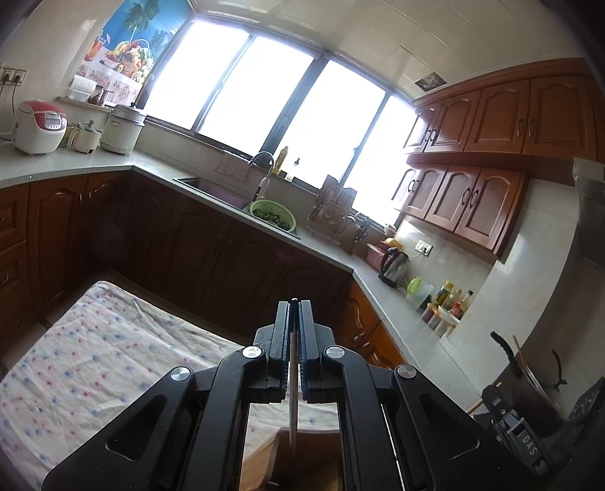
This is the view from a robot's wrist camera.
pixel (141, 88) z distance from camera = 1.40 m
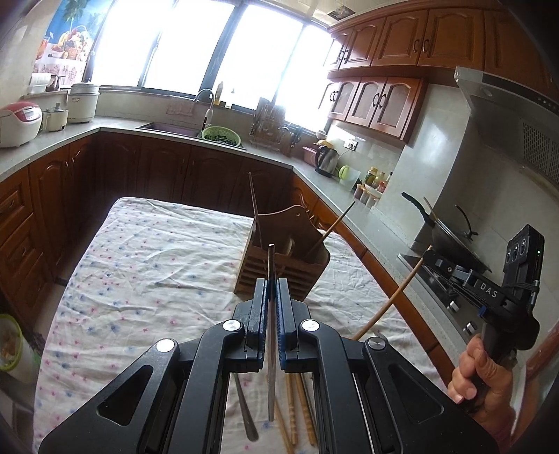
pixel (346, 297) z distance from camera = 0.51 m
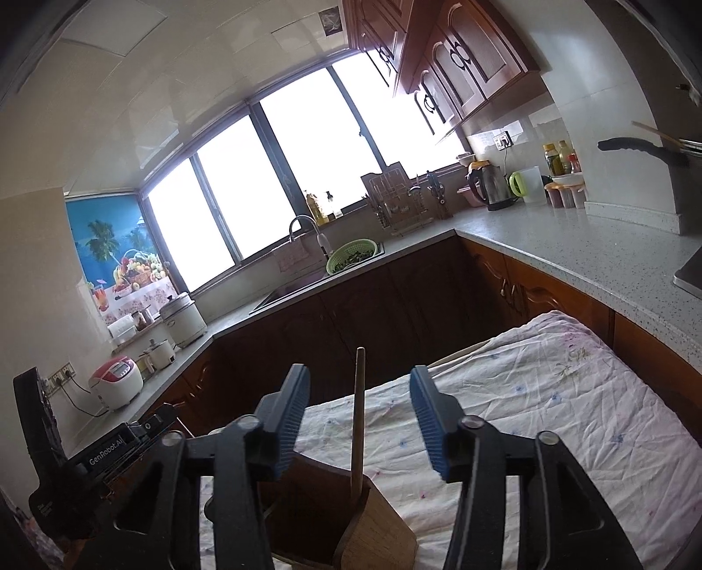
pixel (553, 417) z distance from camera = 0.23 m
